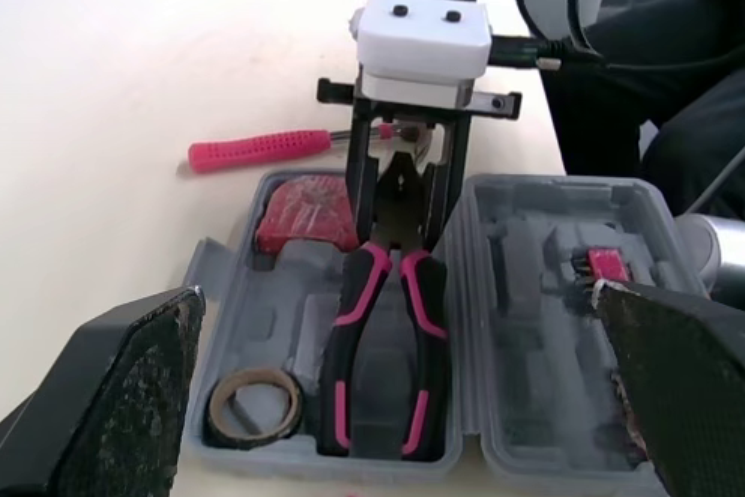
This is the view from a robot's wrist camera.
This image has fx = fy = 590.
Q: What does the tape roll measure across?
Options: 0.078 metres | 0.041 metres
A: 0.041 metres
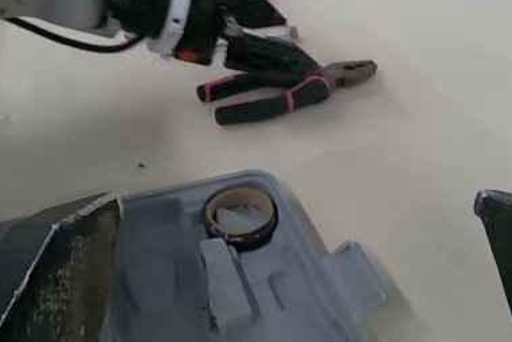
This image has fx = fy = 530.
Q: What does the dark tape roll measure across?
Options: 0.007 metres | 0.045 metres | 0.013 metres | 0.024 metres
A: 0.045 metres
